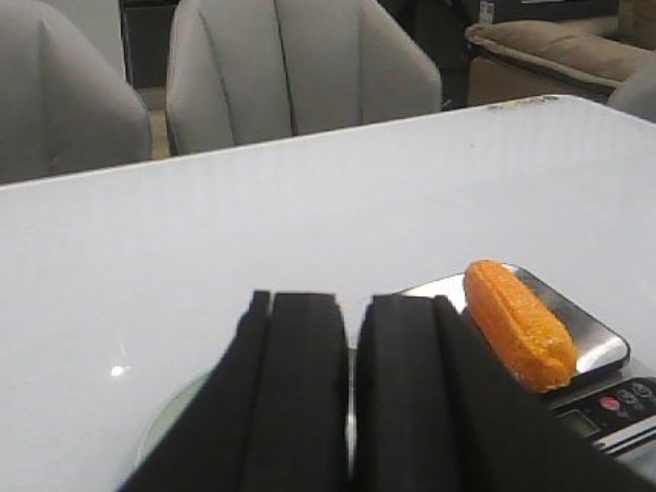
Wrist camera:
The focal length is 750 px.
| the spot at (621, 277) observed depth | 27 inches |
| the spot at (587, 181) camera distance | 34 inches |
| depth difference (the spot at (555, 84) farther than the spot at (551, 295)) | 46 inches |
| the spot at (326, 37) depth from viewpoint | 50 inches |
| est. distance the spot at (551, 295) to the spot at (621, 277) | 5 inches |
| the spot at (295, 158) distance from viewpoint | 37 inches |
